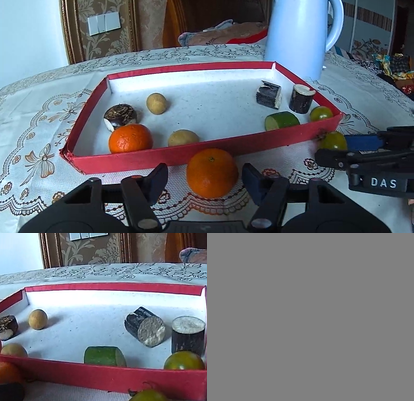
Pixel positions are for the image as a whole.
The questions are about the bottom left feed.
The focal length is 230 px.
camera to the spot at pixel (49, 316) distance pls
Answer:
0.364 m
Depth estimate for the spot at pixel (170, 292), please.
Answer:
0.325 m
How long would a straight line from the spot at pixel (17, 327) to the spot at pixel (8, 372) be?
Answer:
0.138 m
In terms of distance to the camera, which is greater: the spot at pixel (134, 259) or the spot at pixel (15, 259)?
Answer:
The spot at pixel (134, 259)
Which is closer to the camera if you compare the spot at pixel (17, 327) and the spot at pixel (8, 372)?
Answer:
The spot at pixel (8, 372)
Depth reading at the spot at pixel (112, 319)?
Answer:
0.317 m
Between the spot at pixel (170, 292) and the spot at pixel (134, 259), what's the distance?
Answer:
0.890 m
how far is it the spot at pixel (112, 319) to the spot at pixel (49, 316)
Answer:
0.108 m
